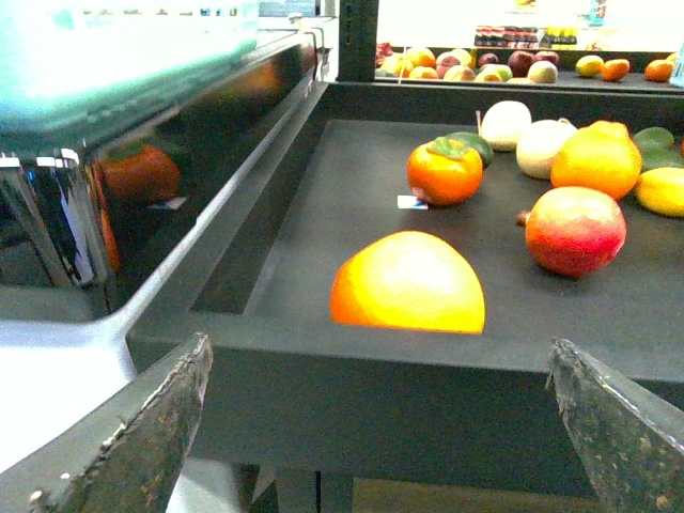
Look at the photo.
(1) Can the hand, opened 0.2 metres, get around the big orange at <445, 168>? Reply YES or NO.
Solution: YES
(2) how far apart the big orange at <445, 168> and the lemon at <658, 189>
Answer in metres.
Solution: I get 0.242 metres.
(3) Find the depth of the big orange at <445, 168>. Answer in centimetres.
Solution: Roughly 47.4 centimetres.
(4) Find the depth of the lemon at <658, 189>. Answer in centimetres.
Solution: It's 47.3 centimetres away.
